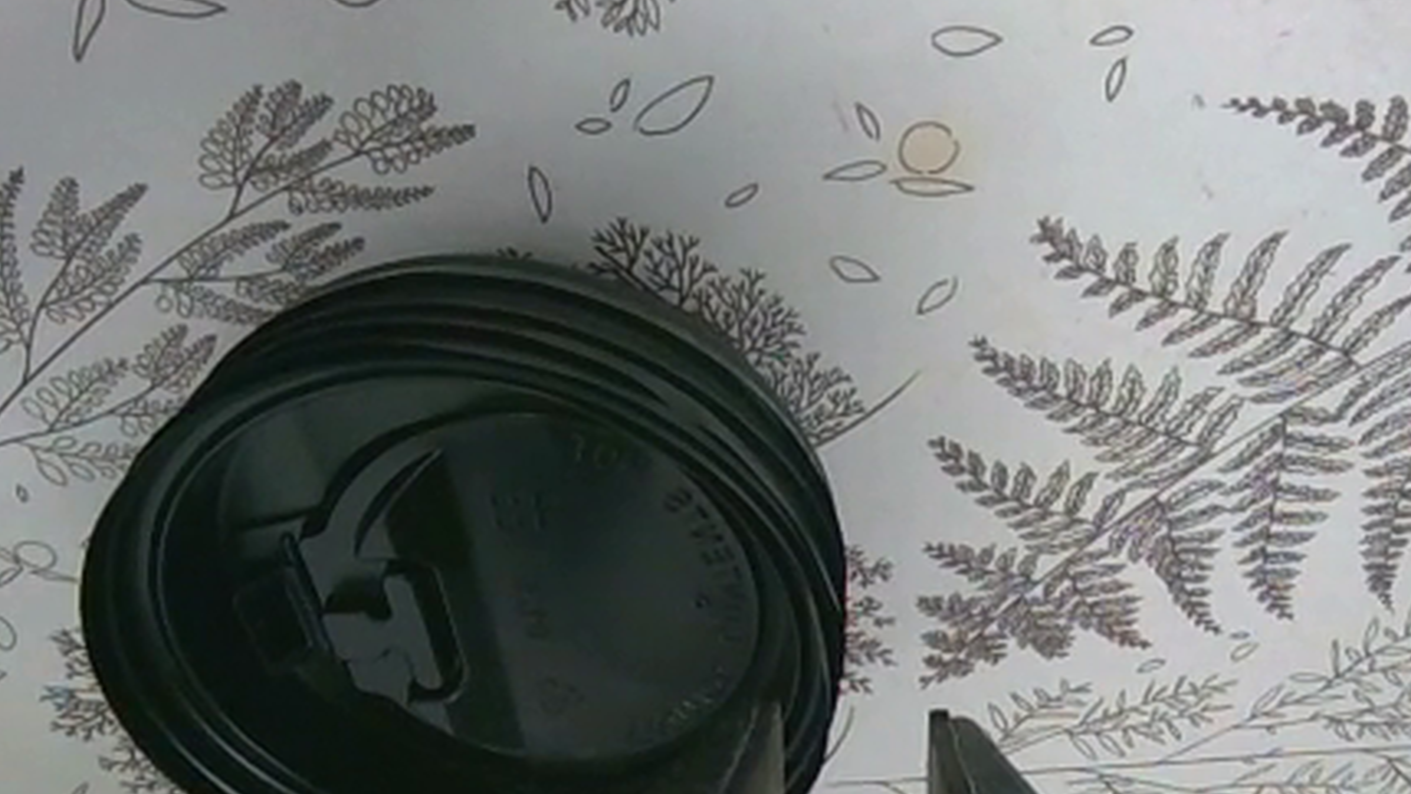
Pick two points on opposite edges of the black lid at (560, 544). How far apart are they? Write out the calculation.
Actual size ≈ 9.2 cm
Opposite edges: (98, 681), (819, 468)
Apparent size = √((819 − 98)² + (681 − 468)²) = 752 px
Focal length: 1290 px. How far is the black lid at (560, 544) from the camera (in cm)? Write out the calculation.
Depth = focal length × actual size / apparent size = 1290 × 9.2 / 752 = 15.8 cm
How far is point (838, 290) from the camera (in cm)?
17.6
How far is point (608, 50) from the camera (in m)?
0.152
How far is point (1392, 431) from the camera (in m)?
0.200
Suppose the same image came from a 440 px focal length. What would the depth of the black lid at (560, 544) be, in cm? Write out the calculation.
Depth = focal length × actual size / apparent size = 440 × 9.2 / 752 = 5.4 cm
